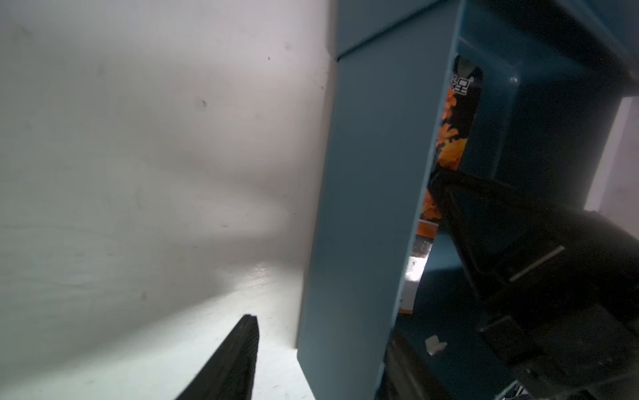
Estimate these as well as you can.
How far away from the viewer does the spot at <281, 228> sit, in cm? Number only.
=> 11
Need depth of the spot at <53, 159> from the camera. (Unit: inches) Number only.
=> 3
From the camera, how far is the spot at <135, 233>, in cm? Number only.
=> 8
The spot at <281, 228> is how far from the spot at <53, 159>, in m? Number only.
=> 0.08
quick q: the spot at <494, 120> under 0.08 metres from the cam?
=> no
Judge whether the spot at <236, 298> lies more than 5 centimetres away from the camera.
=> yes
